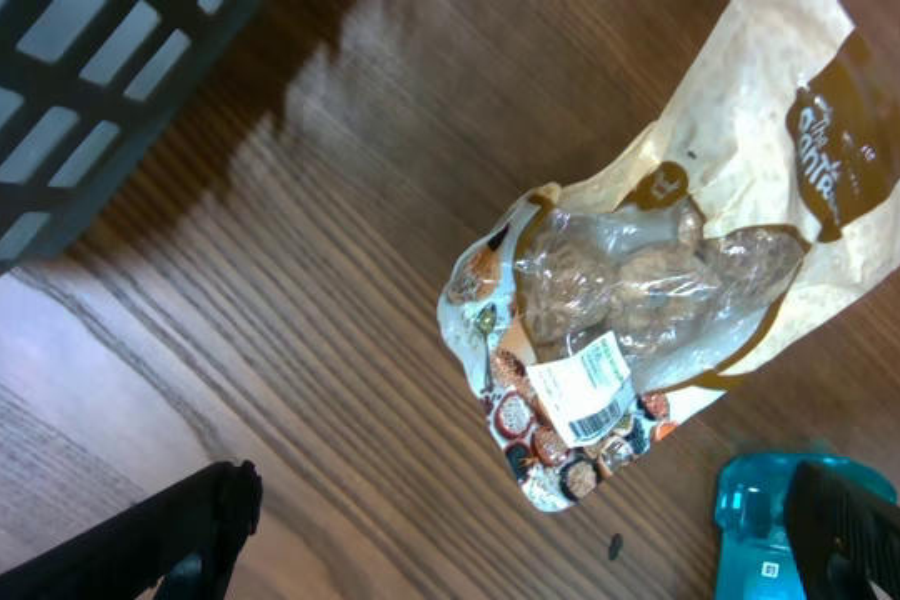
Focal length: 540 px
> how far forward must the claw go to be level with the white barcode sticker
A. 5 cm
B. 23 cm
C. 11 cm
C.
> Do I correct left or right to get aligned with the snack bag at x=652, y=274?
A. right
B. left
A.
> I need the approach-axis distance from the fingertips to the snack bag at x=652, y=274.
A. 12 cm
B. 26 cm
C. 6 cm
A.
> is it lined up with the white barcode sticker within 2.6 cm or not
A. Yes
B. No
B.
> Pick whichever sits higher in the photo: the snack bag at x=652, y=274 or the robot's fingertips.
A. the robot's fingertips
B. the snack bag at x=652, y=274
B.
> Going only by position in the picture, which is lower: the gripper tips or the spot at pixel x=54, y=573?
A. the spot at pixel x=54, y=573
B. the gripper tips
A.
